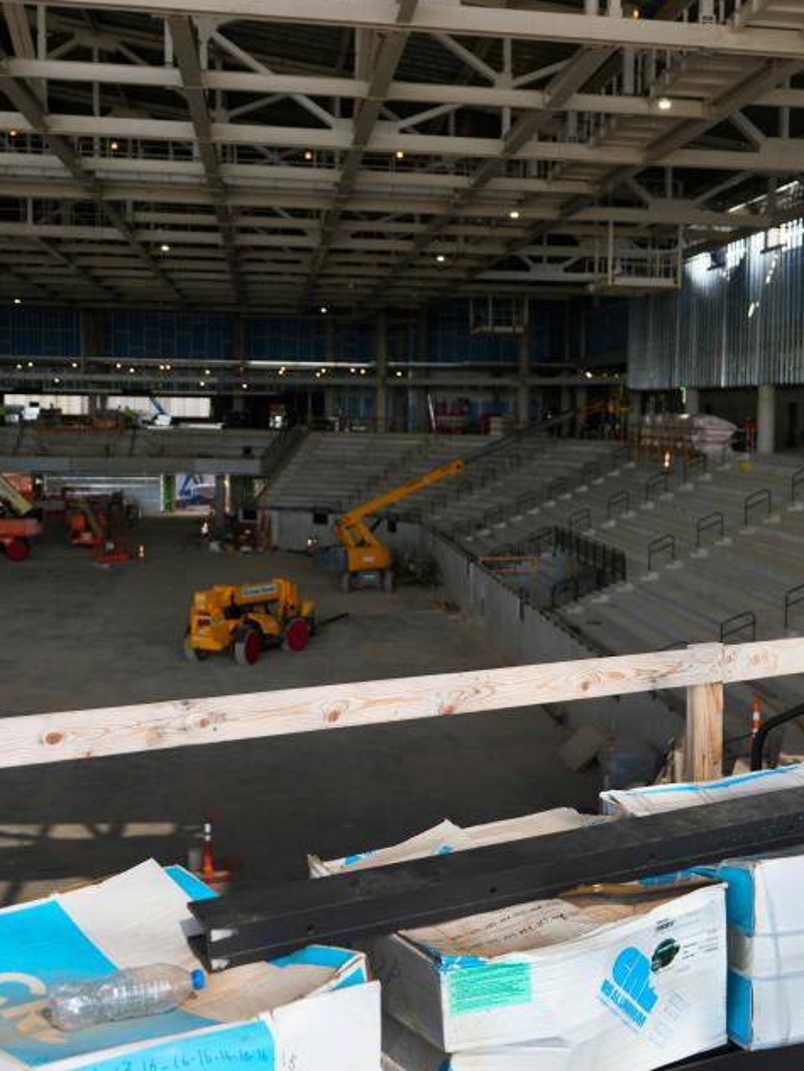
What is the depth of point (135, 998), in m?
2.33
